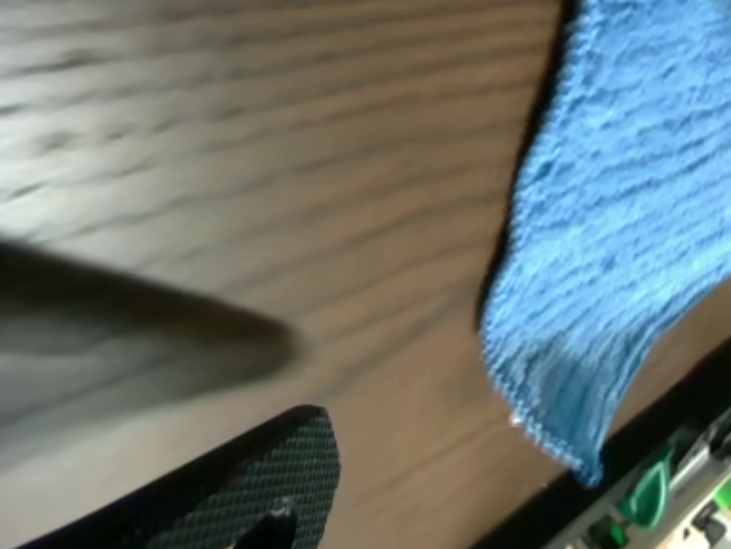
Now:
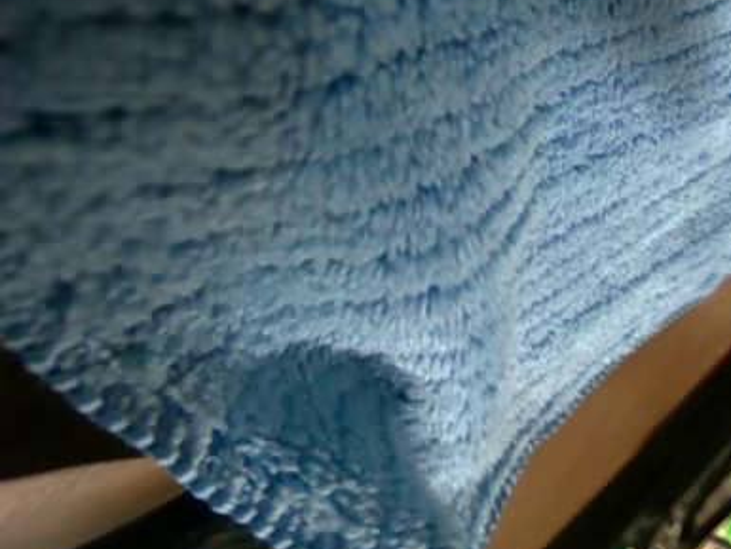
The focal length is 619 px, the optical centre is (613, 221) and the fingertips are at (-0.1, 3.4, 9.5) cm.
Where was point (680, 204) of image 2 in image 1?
out of view
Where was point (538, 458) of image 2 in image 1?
[657, 346]
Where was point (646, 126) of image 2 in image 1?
out of view
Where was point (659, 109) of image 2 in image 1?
out of view
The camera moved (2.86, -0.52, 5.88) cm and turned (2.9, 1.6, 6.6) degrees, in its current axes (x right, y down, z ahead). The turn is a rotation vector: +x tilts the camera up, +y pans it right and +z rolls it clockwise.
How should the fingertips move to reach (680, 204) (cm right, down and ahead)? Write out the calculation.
Same point in image 1: out of view, so can't triangulate
Depth by eye ≈ 14.5 cm
Right of the camera = (x − centre x) × depth ÷ focal length = (680 − 613) × 14.5 ÷ 619 = 1.6 cm
Down from the camera = (y − centre y) × depth ÷ focal length = (204 − 221) × 14.5 ÷ 619 = -0.4 cm
Offset = (right, down, depth) − fingertips = (1.6, -0.4, 14.5) − (-0.1, 3.4, 9.5) = (1.7, -3.8, 5.0) cm
Between the fingers? no
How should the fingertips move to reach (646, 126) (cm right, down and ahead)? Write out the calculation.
Same point in image 1: out of view, so can't triangulate
Depth by eye ≈ 11.0 cm
Right of the camera = (x − centre x) × depth ÷ focal length = (646 − 613) × 11.0 ÷ 619 = 0.6 cm
Down from the camera = (y − centre y) × depth ÷ focal length = (126 − 221) × 11.0 ÷ 619 = -1.7 cm
Offset = (right, down, depth) − fingertips = (0.6, -1.7, 11.0) − (-0.1, 3.4, 9.5) = (0.7, -5.1, 1.5) cm
Between the fingers? no
